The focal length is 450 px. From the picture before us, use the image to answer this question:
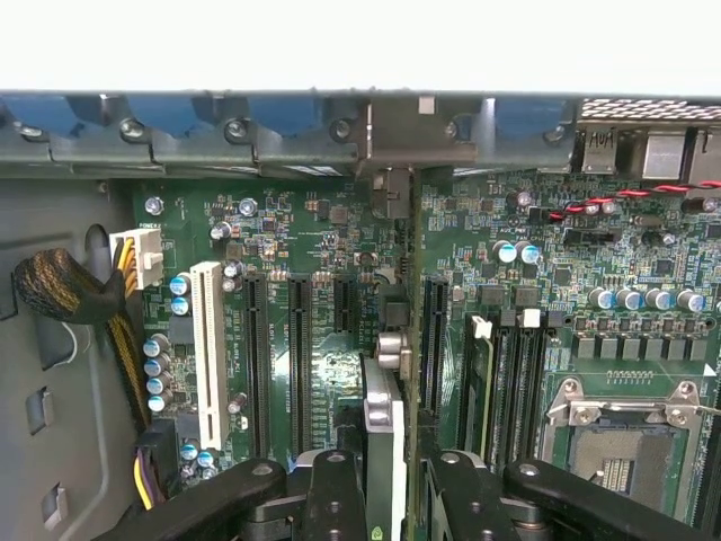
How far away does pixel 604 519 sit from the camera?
83 millimetres

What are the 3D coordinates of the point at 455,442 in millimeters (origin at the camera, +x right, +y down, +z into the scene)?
(47, 81, 216)

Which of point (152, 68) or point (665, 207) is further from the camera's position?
point (665, 207)

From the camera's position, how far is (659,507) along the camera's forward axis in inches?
8.82

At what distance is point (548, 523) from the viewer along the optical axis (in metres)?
0.094

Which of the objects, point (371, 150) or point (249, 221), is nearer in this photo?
point (371, 150)

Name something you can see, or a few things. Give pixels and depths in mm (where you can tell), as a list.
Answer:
- gpu (412, 337)
- green motherboard (327, 372): 211 mm

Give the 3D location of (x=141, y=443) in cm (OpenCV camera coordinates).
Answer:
(-9.8, 7.5, 19.7)

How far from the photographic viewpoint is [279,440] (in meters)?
0.218

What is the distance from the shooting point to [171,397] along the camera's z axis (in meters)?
0.212

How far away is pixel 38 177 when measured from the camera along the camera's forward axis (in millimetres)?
140

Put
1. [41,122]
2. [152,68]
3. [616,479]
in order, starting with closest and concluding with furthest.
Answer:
[152,68] < [41,122] < [616,479]

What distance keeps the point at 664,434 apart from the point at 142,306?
10.17 inches

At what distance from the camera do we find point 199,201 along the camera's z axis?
0.644ft

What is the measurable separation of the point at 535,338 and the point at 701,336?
80 millimetres

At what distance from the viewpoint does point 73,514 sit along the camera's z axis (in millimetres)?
172

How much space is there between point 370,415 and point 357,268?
8.7 cm

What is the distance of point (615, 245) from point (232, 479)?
0.186 m
